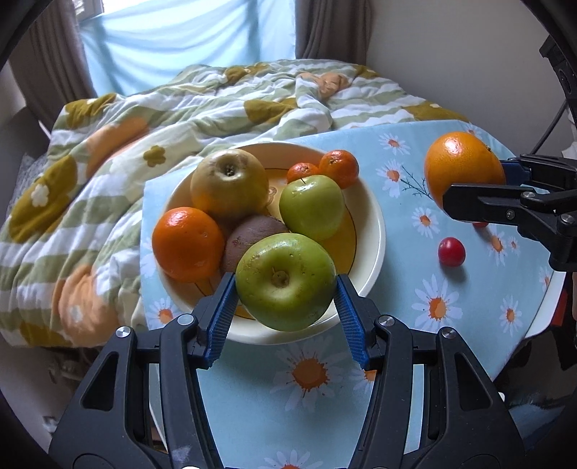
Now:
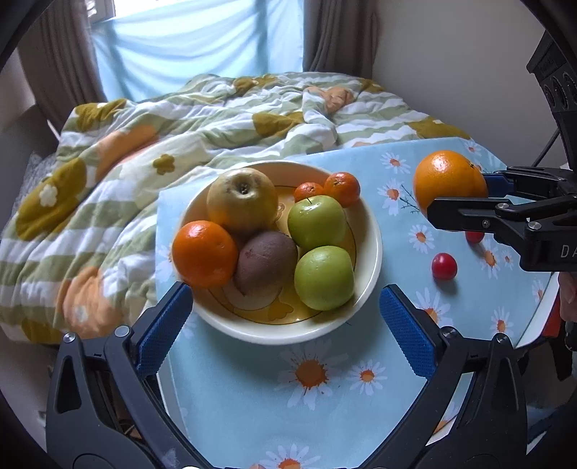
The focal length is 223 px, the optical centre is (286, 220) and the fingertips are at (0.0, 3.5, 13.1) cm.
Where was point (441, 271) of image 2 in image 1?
[449, 257]
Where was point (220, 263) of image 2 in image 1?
[204, 254]
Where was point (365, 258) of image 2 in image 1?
[366, 244]
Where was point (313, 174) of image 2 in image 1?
[308, 155]
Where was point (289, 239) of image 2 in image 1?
[281, 224]
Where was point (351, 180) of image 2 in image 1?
[348, 157]
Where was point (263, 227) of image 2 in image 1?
[253, 212]
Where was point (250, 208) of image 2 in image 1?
[237, 191]
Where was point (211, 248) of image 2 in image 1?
[192, 238]
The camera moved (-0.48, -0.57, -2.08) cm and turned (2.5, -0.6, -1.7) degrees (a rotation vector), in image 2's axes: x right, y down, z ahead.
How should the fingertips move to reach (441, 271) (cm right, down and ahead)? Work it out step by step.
Same point in image 1: (449, 257)
Lens distortion: large, but it has little effect on this depth
Without the rotation = (449, 257) rotated by (-2.5, 0.6, 1.7) degrees = (453, 272)
Disparity in x = 453 − 441 = 12 px
Pixels from centre = 453 − 286 = 167 px
Depth = (focal length × move right − pixels from centre × move ahead) / disparity = (223 × (-0.48) − 167 × (-2.08)) / 12 = (-107.04 − (-347.36)) / 12 = 240.32 / 12 = 20.0 cm
Right of the camera ≈ 17.3 cm
Down from the camera ≈ 5.7 cm
From the fingertips = (right, down, depth) − fingertips = (17.3, 5.7, 20.0) − (0.0, 3.5, 13.1) = (17.3, 2.2, 6.9) cm
Between the fingers? no
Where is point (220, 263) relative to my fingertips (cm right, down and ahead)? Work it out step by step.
Same point in image 1: (204, 254)
Lens distortion: too large to triangulate
Depth by eye ≈ 16.6 cm
Right of the camera ≈ -5.2 cm
Down from the camera ≈ 3.3 cm
From the fingertips = (right, down, depth) − fingertips = (-5.2, 3.3, 16.6) − (0.0, 3.5, 13.1) = (-5.2, -0.2, 3.5) cm
Between the fingers? no
